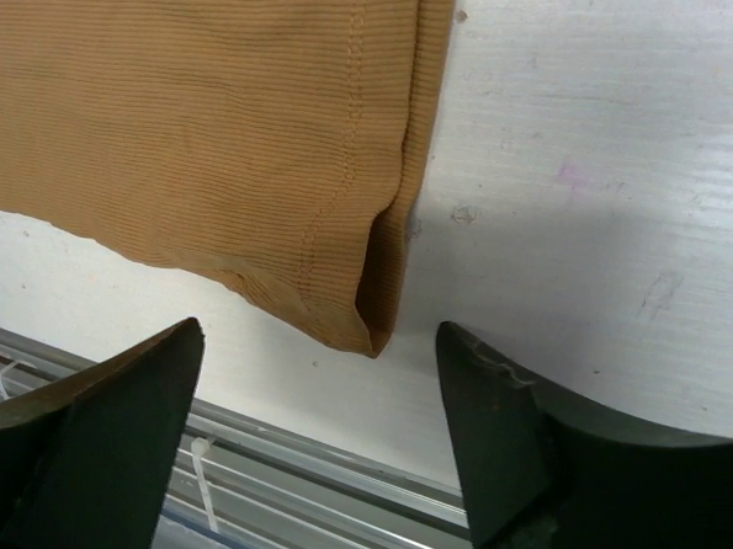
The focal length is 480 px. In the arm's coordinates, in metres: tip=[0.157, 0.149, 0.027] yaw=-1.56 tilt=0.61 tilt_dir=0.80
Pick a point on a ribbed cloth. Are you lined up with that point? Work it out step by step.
Ribbed cloth: at (228, 131)
Going straight down, the gripper lands at: (318, 334)
Error right in the image ≈ -0.038 m
Error up in the image ≈ 0.056 m
Image right, in the arm's axes = (cos(yaw), sin(yaw)) = (cos(-1.56), sin(-1.56)) = (0.011, -1.000)
Image up, in the arm's axes = (-sin(yaw), cos(yaw)) = (1.000, 0.011)
Move = error right · image right + error up · image up = -0.038 · (0.011, -1.000) + 0.056 · (1.000, 0.011) = (0.056, 0.039) m
New position = tip + move = (0.157, 0.149) + (0.056, 0.039) = (0.213, 0.188) m
Length of the move = √(0.056² + 0.039²) = 0.068 m
Lined up (within 0.02 m)? 0.068 ≥ 0.02, so no
